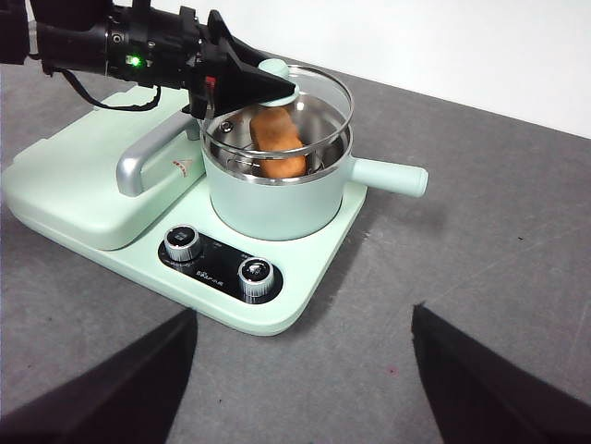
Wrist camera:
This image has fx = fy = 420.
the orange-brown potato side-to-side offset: Left by 3.0 cm
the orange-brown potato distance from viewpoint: 42.5 cm
